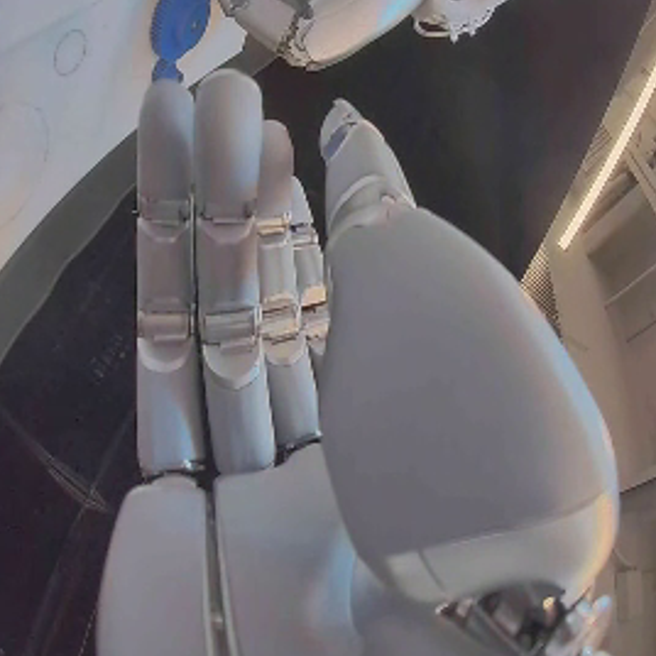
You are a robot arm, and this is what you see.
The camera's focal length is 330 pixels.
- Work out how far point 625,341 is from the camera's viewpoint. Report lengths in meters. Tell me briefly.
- From the lens, point 625,341 is about 1.955 meters away.
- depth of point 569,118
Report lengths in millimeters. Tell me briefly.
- Measured from the camera, point 569,118 is 916 millimeters away.
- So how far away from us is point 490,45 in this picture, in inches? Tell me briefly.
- Looking through the camera, point 490,45 is about 33.2 inches away.
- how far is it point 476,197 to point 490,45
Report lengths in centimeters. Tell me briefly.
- distance from point 476,197 to point 490,45 is roughly 46.7 centimeters
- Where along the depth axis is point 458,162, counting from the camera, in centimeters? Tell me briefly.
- The range from the camera to point 458,162 is 107.0 centimeters.
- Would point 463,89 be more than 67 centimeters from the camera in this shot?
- Yes
